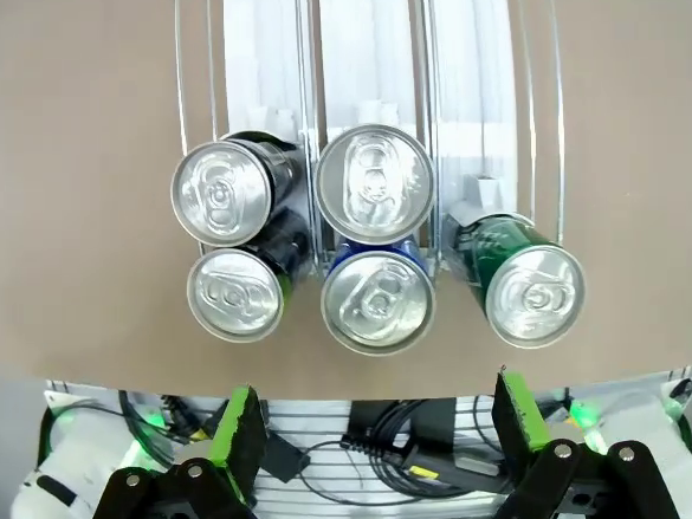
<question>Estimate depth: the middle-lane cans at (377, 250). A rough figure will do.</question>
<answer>19 centimeters</answer>
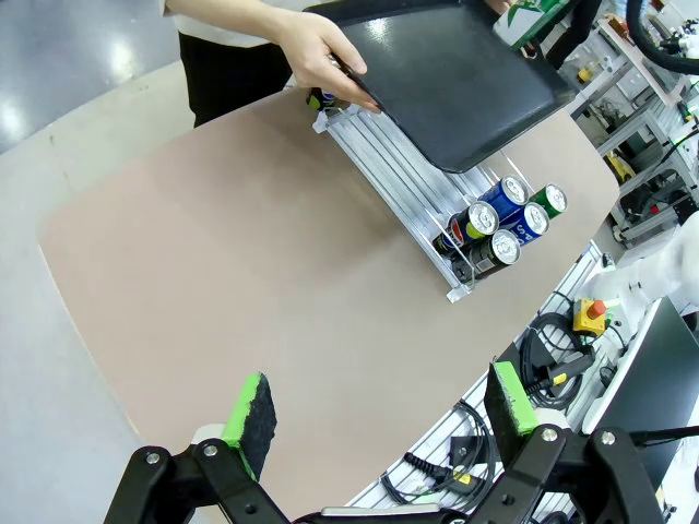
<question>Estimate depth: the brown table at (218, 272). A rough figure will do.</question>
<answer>53 centimeters</answer>
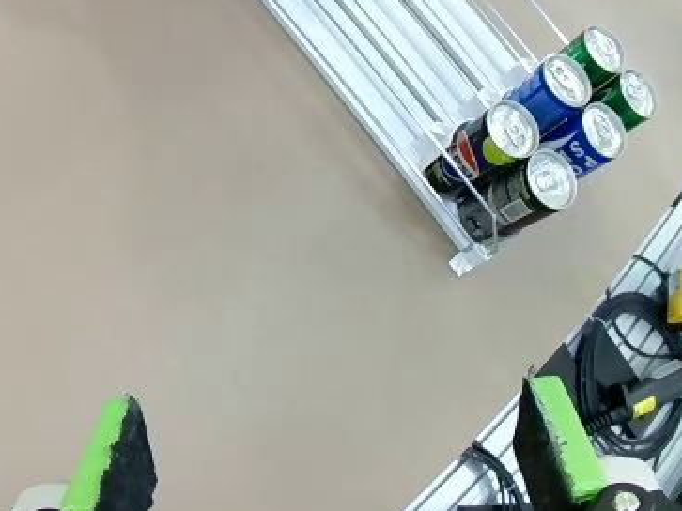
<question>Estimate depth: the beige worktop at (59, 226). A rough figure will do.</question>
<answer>51 centimeters</answer>
